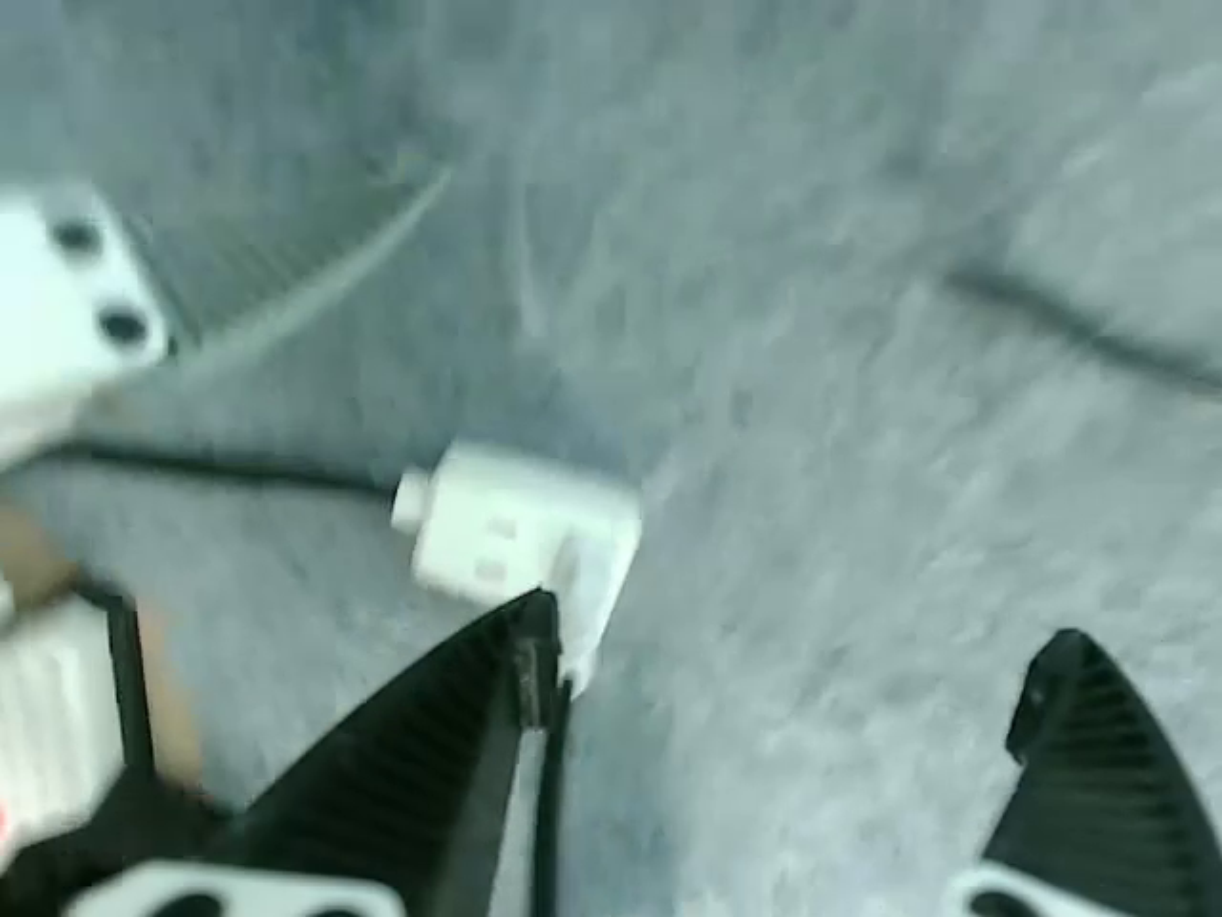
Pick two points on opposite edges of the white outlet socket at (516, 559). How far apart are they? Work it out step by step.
Actual span ≈ 5.6 cm
Endpoints: (392, 515), (617, 596)
Span in the image = √((617 − 392)² + (596 − 515)²) = 239 px
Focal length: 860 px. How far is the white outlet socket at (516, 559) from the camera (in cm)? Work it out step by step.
Depth = focal length × actual span / span in the image = 860 × 5.6 / 239 = 20.2 cm
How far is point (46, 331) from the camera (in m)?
0.093
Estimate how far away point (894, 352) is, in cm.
19.2
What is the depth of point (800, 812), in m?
0.255
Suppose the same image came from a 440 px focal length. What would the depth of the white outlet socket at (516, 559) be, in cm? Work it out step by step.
Depth = focal length × actual span / span in the image = 440 × 5.6 / 239 = 10.3 cm
